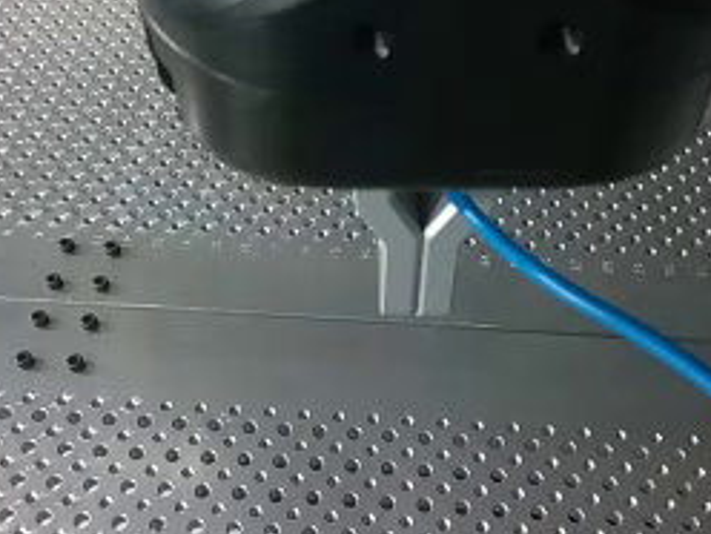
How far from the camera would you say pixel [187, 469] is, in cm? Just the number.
47.7
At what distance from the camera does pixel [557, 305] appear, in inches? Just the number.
21.8
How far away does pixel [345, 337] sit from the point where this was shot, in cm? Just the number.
53.4
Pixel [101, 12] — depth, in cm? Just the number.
74.3
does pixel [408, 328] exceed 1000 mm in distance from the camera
no
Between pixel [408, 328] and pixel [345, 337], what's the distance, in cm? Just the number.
4.0
